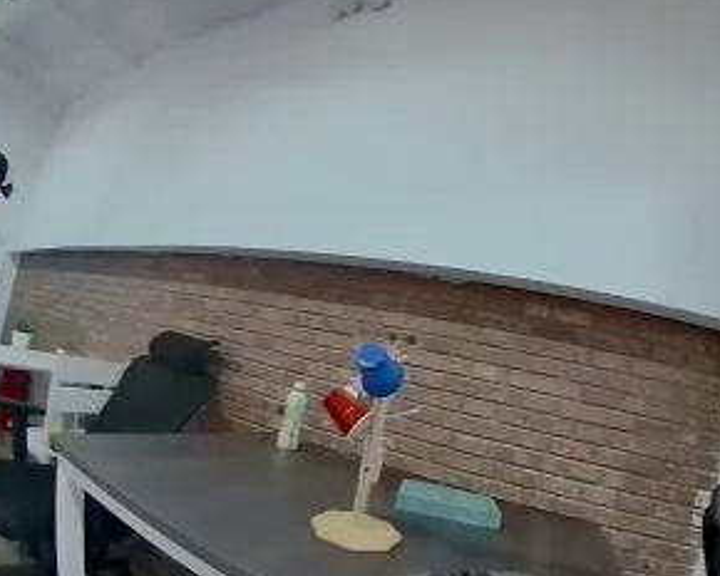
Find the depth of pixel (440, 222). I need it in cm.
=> 122.3 cm
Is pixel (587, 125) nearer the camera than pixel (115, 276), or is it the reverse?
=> pixel (587, 125)
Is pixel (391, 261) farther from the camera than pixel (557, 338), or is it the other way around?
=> pixel (391, 261)
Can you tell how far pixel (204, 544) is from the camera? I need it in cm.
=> 44.8 cm
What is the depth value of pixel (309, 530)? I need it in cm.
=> 56.4 cm
